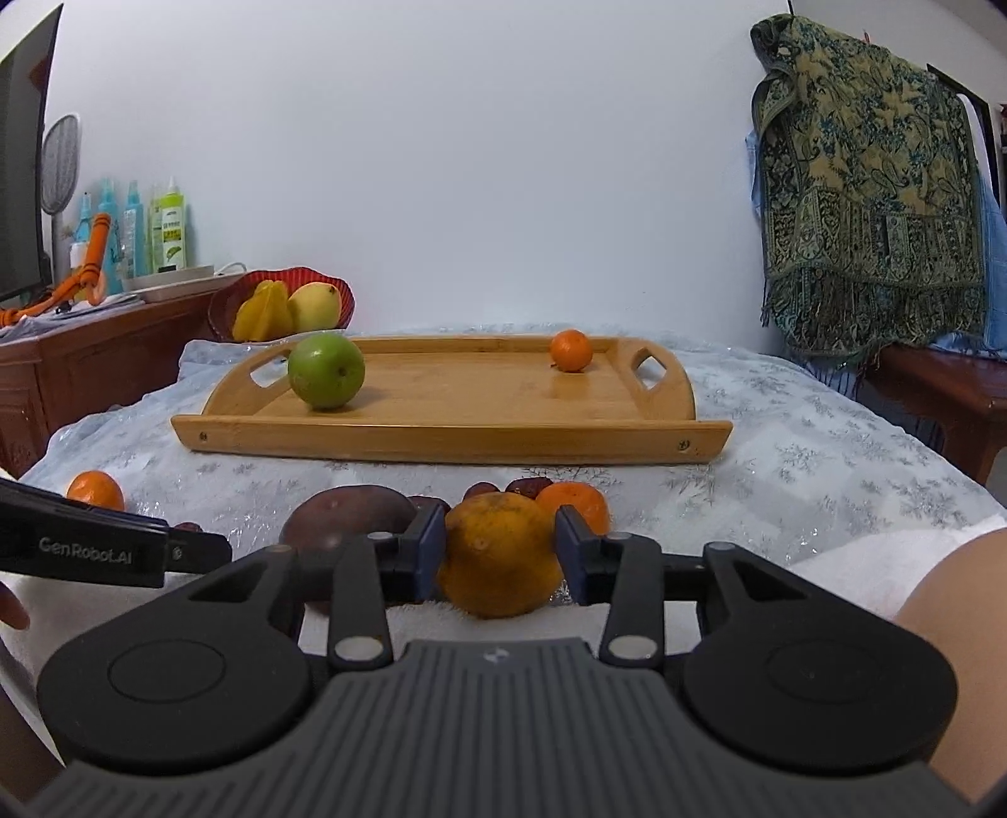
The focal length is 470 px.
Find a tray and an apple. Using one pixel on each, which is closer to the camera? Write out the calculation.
Tray: at (445, 399), depth: about 36.6 cm
Apple: at (326, 362), depth: about 32.1 cm
Compare the depths: 32.1 < 36.6
Answer: apple
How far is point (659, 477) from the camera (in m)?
0.26
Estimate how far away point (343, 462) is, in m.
0.28
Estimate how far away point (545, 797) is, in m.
0.03
